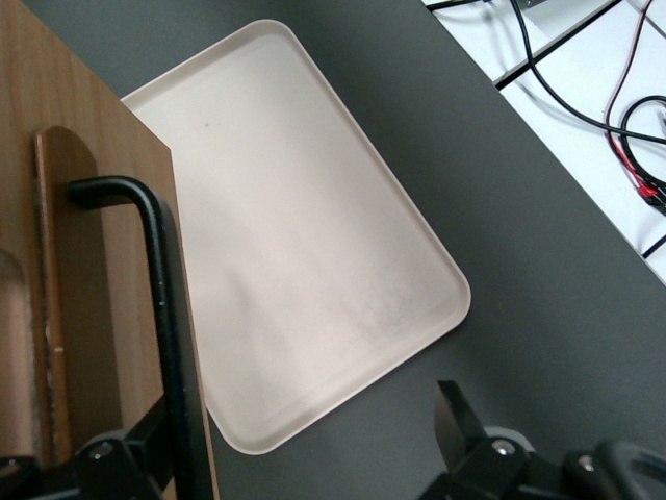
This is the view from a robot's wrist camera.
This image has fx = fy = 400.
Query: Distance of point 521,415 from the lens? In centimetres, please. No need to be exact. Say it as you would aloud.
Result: Thirty-eight centimetres.
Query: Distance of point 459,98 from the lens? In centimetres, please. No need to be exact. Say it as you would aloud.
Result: Forty-four centimetres.
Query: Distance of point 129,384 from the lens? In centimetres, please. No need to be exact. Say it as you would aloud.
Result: Sixteen centimetres.
